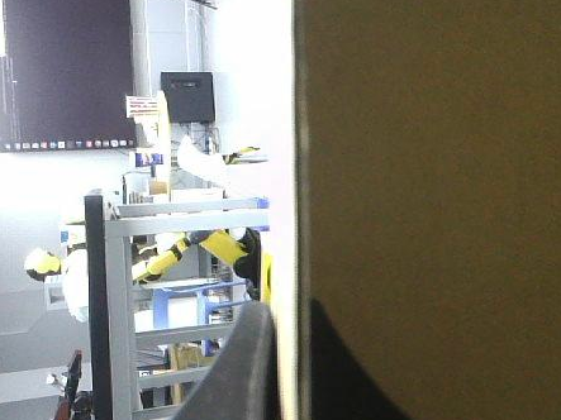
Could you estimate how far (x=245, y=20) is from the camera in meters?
4.721

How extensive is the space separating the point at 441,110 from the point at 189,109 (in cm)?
536.0

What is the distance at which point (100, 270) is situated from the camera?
1851 millimetres

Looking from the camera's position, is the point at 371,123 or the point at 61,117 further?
the point at 61,117

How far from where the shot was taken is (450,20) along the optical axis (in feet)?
0.305

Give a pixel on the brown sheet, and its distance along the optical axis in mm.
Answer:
(485,166), 97 mm

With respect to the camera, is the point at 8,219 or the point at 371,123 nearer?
the point at 371,123

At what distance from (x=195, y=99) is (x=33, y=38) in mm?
1345

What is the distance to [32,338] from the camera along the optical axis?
5064 millimetres

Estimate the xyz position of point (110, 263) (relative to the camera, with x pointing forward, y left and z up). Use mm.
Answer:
(1868, 504, -159)

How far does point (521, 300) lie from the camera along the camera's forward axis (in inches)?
4.00

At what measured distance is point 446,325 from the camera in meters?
0.102

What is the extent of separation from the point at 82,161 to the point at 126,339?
11.241 feet

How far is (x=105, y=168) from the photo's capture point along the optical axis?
16.737 feet

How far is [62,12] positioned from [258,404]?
5314 millimetres

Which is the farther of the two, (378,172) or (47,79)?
(47,79)

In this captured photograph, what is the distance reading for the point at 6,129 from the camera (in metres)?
4.814

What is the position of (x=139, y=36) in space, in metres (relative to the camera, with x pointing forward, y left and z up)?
(5.118, 1.160, 1.440)
